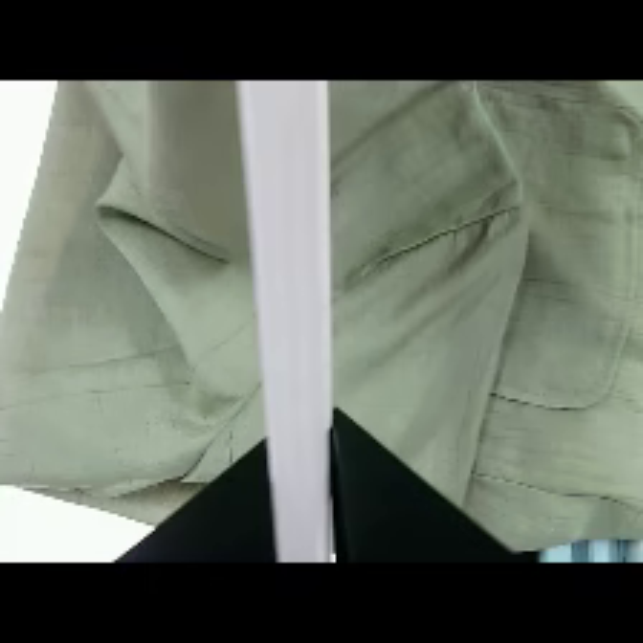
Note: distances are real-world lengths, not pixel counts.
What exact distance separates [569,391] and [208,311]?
0.506ft

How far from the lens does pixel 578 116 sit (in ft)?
1.028

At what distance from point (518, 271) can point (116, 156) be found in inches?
6.87

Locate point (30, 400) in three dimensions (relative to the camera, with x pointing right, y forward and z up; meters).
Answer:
(-0.106, 0.270, -0.027)

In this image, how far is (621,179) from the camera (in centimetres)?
31.2

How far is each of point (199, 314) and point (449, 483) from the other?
0.385ft

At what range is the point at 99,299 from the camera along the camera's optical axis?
0.279 m

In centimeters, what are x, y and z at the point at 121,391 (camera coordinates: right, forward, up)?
(-7.0, 27.0, -2.3)

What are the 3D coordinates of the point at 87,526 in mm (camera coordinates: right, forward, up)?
(-86, 278, -79)

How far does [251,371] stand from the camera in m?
0.268

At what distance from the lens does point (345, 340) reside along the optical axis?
28.6 centimetres

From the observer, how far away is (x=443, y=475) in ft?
0.872

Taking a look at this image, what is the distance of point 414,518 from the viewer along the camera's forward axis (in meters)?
0.079

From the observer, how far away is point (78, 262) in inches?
11.08

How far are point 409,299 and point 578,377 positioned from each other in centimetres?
7.9

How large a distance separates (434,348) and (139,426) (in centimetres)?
12.2

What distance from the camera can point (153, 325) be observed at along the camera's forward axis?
27.8cm

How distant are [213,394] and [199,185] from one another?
0.266 ft
